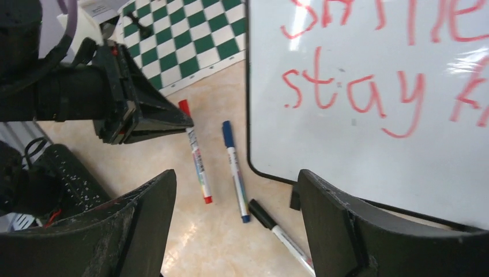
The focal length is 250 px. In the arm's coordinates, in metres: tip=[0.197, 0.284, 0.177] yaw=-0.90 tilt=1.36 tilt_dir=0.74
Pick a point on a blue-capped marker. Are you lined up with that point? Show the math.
Blue-capped marker: pixel (226, 124)
Going straight down, the gripper lands at: (283, 220)
Offset right in the picture ≈ -0.068 m
Offset up in the picture ≈ 0.132 m
Picture right, in the arm's axes = (cos(yaw), sin(yaw)) = (cos(-0.90), sin(-0.90)) = (0.622, -0.783)
Picture up, in the arm's axes = (-sin(yaw), cos(yaw)) = (0.783, 0.622)
Move = offset right * picture right + offset up * picture up = -0.068 * (0.622, -0.783) + 0.132 * (0.783, 0.622) = (0.061, 0.135) m
Goal = tip + move = (0.197, 0.284) + (0.061, 0.135) = (0.258, 0.419) m
Length of the move = sqrt(0.061^2 + 0.135^2) = 0.148 m
Lined up (within 0.02 m)? 0.148 >= 0.02, so no
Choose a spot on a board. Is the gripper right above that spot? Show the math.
Board: pixel (367, 75)
Going straight down, the gripper lands at: (283, 220)
Offset right in the picture ≈ 0.096 m
Offset up in the picture ≈ 0.091 m
Picture right, in the arm's axes = (cos(yaw), sin(yaw)) = (cos(-0.90), sin(-0.90)) = (0.622, -0.783)
Picture up, in the arm's axes = (-sin(yaw), cos(yaw)) = (0.783, 0.622)
Move = offset right * picture right + offset up * picture up = 0.096 * (0.622, -0.783) + 0.091 * (0.783, 0.622) = (0.131, -0.019) m
Goal = tip + move = (0.197, 0.284) + (0.131, -0.019) = (0.328, 0.265) m
Length of the move = sqrt(0.131^2 + (-0.019)^2) = 0.132 m
Lined up (within 0.02 m)? 0.132 >= 0.02, so no
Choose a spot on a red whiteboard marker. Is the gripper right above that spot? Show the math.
Red whiteboard marker: pixel (182, 104)
Going straight down, the gripper lands at: (283, 220)
Offset right in the picture ≈ -0.114 m
Offset up in the picture ≈ 0.146 m
Picture right, in the arm's axes = (cos(yaw), sin(yaw)) = (cos(-0.90), sin(-0.90)) = (0.622, -0.783)
Picture up, in the arm's axes = (-sin(yaw), cos(yaw)) = (0.783, 0.622)
Move = offset right * picture right + offset up * picture up = -0.114 * (0.622, -0.783) + 0.146 * (0.783, 0.622) = (0.043, 0.180) m
Goal = tip + move = (0.197, 0.284) + (0.043, 0.180) = (0.240, 0.464) m
Length of the move = sqrt(0.043^2 + 0.180^2) = 0.185 m
Lined up (within 0.02 m)? 0.185 >= 0.02, so no
